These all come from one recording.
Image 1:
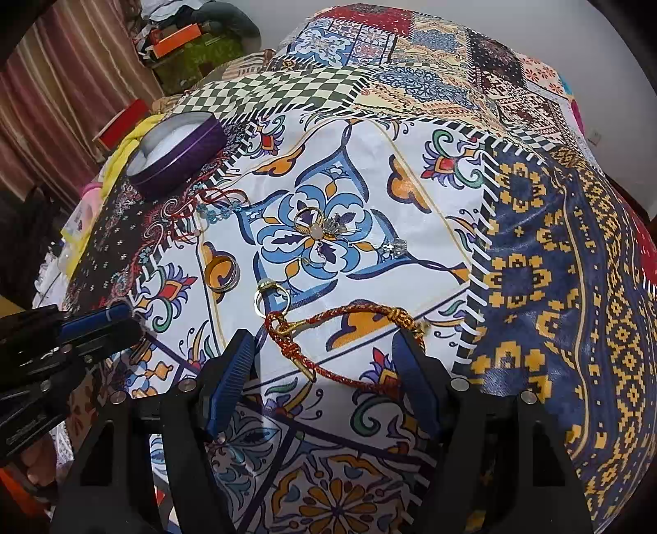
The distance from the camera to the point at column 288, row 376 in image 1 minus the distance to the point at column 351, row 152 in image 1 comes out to -43 mm.
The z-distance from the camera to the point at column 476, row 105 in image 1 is 205 mm.
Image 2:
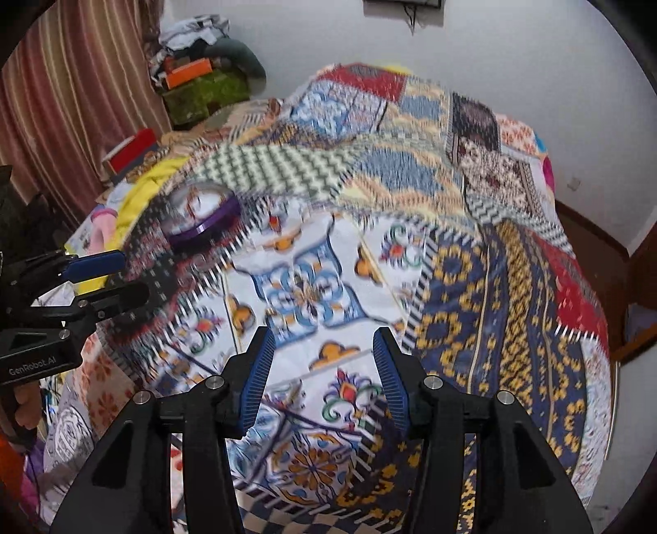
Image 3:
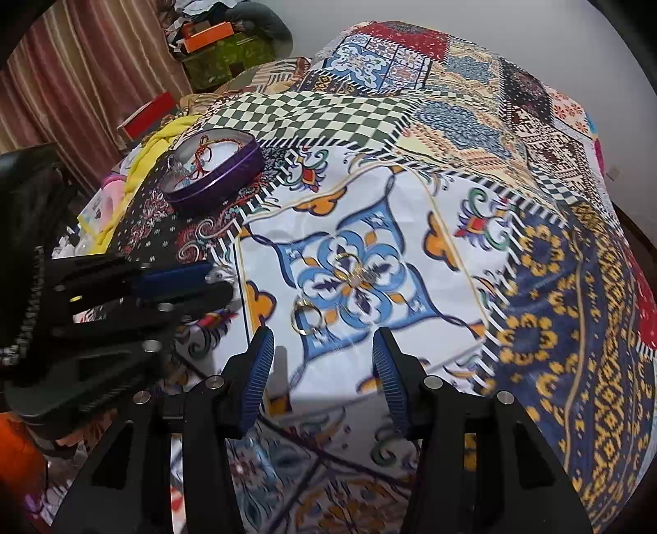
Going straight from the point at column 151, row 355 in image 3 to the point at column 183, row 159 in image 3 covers 220 mm.
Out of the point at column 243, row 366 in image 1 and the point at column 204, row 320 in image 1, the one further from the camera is the point at column 204, row 320 in image 1.
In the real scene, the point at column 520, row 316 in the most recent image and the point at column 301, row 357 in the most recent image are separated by 144 mm, point to point.
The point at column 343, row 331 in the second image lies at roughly 212 mm from the camera.
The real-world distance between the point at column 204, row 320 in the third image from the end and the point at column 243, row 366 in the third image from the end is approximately 46 mm.
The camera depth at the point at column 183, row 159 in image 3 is 221 mm.
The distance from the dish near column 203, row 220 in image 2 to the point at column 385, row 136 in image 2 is 414 mm.
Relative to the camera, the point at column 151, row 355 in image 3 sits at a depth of 82 mm.
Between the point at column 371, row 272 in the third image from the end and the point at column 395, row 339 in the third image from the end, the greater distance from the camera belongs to the point at column 371, row 272 in the third image from the end.
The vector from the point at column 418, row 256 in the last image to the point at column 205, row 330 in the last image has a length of 148 mm.
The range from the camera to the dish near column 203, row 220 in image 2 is 260 mm.
